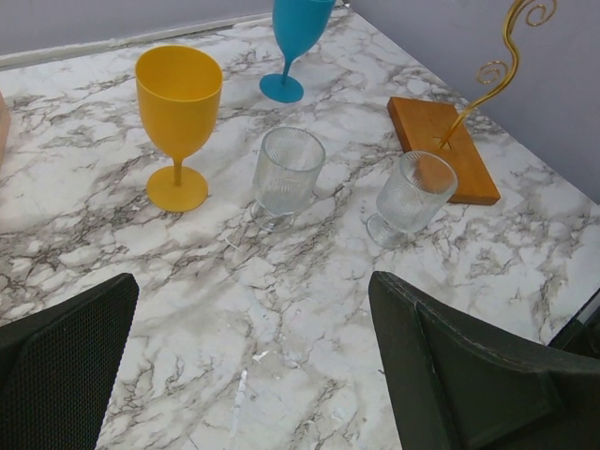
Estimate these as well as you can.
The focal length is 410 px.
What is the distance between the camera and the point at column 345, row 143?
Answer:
24.7 inches
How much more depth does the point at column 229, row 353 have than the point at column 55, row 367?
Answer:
12.1 inches
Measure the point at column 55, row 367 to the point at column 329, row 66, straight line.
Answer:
29.3 inches
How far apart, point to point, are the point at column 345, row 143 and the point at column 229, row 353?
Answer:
14.6 inches
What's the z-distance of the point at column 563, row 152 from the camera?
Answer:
29.5 inches
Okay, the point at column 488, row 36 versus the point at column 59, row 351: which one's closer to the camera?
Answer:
the point at column 59, row 351
